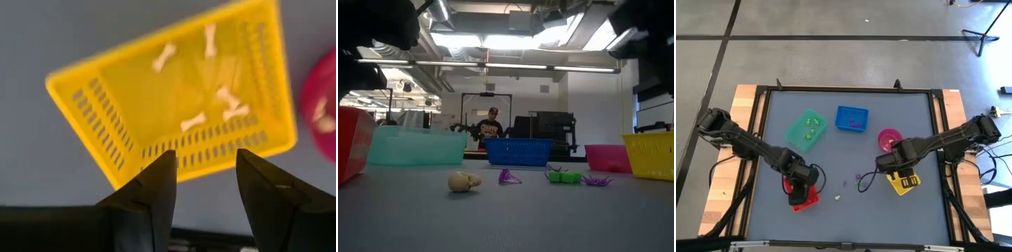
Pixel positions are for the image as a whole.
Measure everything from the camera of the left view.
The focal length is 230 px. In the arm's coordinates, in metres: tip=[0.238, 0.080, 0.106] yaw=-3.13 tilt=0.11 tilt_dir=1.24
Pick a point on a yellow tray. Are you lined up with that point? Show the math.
Yellow tray: pixel (86, 91)
Spot straight below the gripper: (201, 90)
Offset right in the picture ≈ -0.092 m
Offset up in the picture ≈ 0.008 m
Picture right, in the arm's axes = (cos(yaw), sin(yaw)) = (cos(-3.13), sin(-3.13)) = (-1.000, -0.012)
Picture up, in the arm's axes = (-sin(yaw), cos(yaw)) = (0.012, -1.000)
Move = offset right × picture right + offset up × picture up = -0.092 × (-1.000, -0.012) + 0.008 × (0.012, -1.000) = (0.092, -0.007) m
New position = tip + move = (0.238, 0.080) + (0.092, -0.007) = (0.330, 0.073) m
Distance to move = √(0.092² + (-0.007)²) = 0.092 m
Lined up (within 0.02 m)? 0.092 ≥ 0.02, so no
